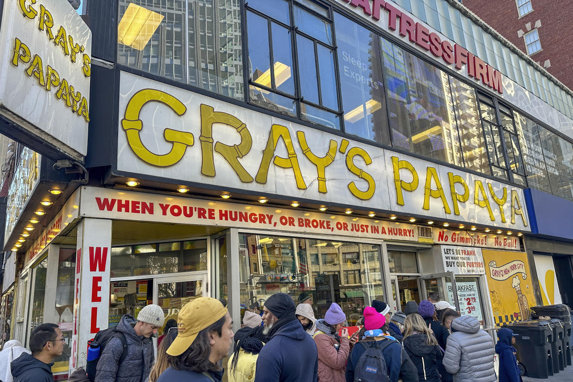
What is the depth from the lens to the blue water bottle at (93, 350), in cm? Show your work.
Opposite edges: (92, 339), (91, 361)
Actual size parallel to the image plane ≈ 22.4 cm
Apparent size = √((92 − 91)² + (361 − 339)²) = 22 px
Focal length ≈ 400 px
Depth = focal length × actual size / apparent size = 400 × 22.4 / 22 = 407.3 cm
